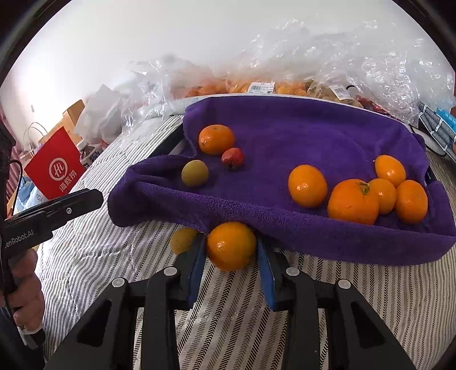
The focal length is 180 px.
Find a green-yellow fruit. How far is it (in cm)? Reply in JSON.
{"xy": [194, 173], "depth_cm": 16.2}
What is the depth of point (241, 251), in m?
0.10
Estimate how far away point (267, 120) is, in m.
0.24
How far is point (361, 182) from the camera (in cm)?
10.2
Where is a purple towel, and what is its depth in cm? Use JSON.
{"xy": [299, 128], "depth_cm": 21.6}
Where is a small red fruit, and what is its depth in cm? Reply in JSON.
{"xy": [232, 158], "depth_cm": 16.9}
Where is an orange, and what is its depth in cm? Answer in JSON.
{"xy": [231, 246], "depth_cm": 10.2}
